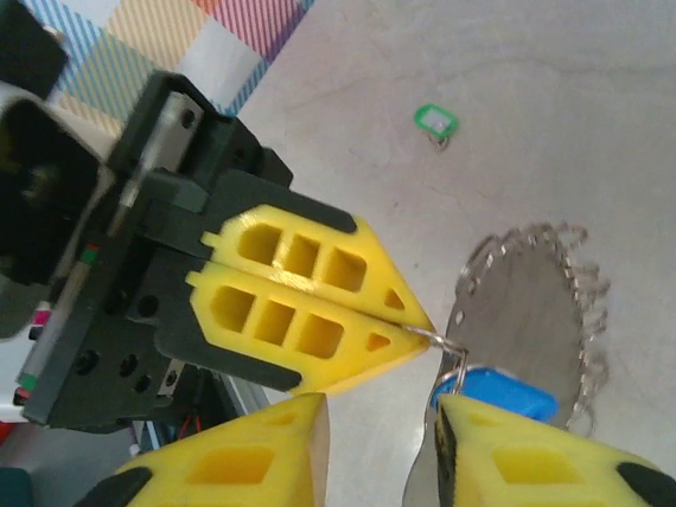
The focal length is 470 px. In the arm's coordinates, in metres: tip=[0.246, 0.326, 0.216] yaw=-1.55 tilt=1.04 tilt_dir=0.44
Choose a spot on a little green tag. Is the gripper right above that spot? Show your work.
Little green tag: at (435, 121)
Where the gripper would land: (603, 446)
Gap right in the picture ≈ -0.079 m
Gap up in the picture ≈ 0.251 m
Picture right, in the arm's axes = (cos(yaw), sin(yaw)) = (cos(-1.55), sin(-1.55)) = (0.021, -1.000)
Picture up, in the arm's axes = (-sin(yaw), cos(yaw)) = (1.000, 0.021)
Move = gap right × picture right + gap up × picture up = -0.079 × (0.021, -1.000) + 0.251 × (1.000, 0.021) = (0.249, 0.084) m
Goal = tip + move = (0.246, 0.326) + (0.249, 0.084) = (0.495, 0.410) m
Distance to move = √(0.249² + 0.084²) = 0.263 m
Lined up (within 0.02 m)? 0.263 ≥ 0.02, so no
